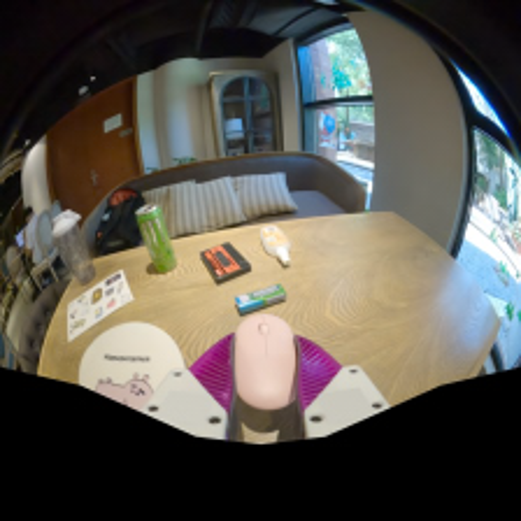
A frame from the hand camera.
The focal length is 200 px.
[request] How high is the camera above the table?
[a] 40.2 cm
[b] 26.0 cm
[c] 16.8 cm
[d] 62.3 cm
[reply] [b] 26.0 cm
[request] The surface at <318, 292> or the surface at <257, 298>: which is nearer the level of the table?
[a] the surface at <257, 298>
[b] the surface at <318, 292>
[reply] [b] the surface at <318, 292>
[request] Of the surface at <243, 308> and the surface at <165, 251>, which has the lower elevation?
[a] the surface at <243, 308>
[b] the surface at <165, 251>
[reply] [a] the surface at <243, 308>
